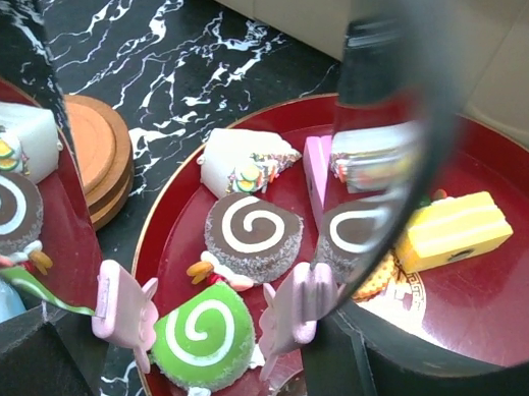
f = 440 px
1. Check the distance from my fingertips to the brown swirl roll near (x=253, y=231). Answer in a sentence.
The gap from the gripper tips to the brown swirl roll near (x=253, y=231) is around 125 mm.
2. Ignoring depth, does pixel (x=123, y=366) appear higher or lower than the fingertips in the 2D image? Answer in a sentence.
Pixel (x=123, y=366) is lower in the 2D image.
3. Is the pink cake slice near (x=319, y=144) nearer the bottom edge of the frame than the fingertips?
No.
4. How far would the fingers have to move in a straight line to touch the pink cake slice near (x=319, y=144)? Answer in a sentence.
Measured at the fingertips, my distance to the pink cake slice near (x=319, y=144) is 191 mm.
